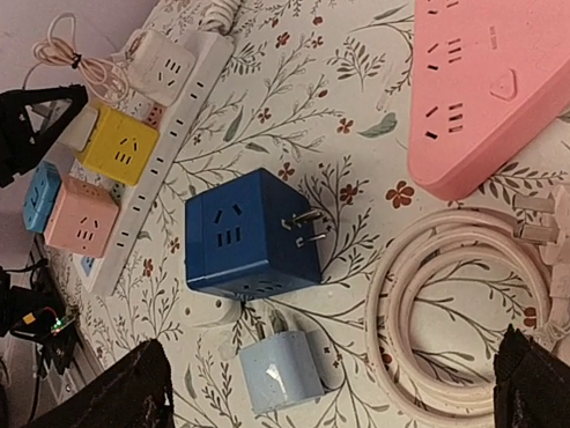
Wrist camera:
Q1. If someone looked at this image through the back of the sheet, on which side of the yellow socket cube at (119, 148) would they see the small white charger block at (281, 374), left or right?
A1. Left.

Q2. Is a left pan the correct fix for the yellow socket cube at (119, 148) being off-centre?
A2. Yes.

